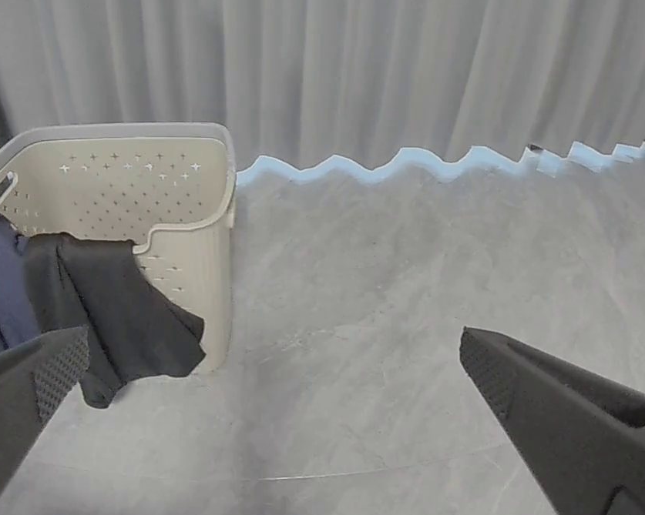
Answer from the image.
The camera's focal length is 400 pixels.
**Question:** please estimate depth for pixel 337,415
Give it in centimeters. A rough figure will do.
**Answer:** 66 centimeters

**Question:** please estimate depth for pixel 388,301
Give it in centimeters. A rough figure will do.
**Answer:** 83 centimeters

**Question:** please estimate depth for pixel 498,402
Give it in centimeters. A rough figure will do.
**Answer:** 10 centimeters

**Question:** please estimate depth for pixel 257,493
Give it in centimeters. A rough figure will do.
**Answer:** 56 centimeters

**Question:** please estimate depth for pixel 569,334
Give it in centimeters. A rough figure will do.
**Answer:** 78 centimeters

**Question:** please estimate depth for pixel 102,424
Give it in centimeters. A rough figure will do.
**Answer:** 59 centimeters

